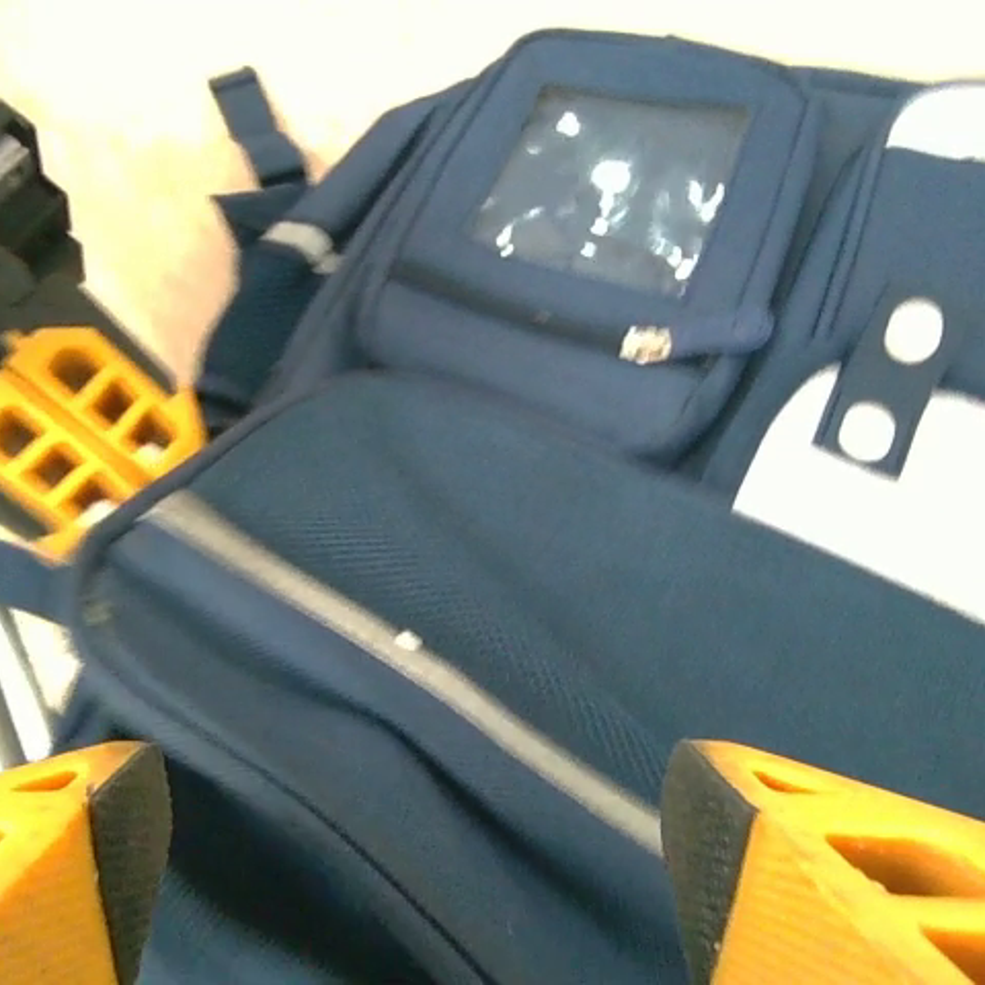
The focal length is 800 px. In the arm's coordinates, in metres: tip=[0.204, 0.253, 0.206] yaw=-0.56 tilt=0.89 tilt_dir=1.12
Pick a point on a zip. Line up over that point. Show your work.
Zip: at (179, 514)
Spot straight below the gripper: (489, 828)
Gap right in the image ≈ -0.064 m
Gap up in the image ≈ 0.064 m
Image right, in the arm's axes = (cos(yaw), sin(yaw)) = (cos(-0.56), sin(-0.56)) = (0.847, -0.531)
Image up, in the arm's axes = (-sin(yaw), cos(yaw)) = (0.531, 0.847)
Move = gap right * image right + gap up * image up = -0.064 * (0.847, -0.531) + 0.064 * (0.531, 0.847) = (-0.020, 0.088) m
Goal = tip + move = (0.204, 0.253) + (-0.020, 0.088) = (0.184, 0.341) m
Distance to move = sqrt((-0.020)^2 + 0.088^2) = 0.090 m
Lined up before moving (within 0.02 m)? 0.090 >= 0.02, so no
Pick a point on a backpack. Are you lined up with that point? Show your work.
Backpack: at (553, 378)
Spot straight below the gripper: (489, 828)
Gap right in the image ≈ 0.024 m
Gap up in the image ≈ 0.124 m
Image right, in the arm's axes = (cos(yaw), sin(yaw)) = (cos(-0.56), sin(-0.56)) = (0.847, -0.531)
Image up, in the arm's axes = (-sin(yaw), cos(yaw)) = (0.531, 0.847)
Move = gap right * image right + gap up * image up = 0.024 * (0.847, -0.531) + 0.124 * (0.531, 0.847) = (0.086, 0.092) m
Goal = tip + move = (0.204, 0.253) + (0.086, 0.092) = (0.290, 0.345) m
Distance to move = sqrt(0.086^2 + 0.092^2) = 0.126 m
Lined up (within 0.02 m)? 0.126 >= 0.02, so no
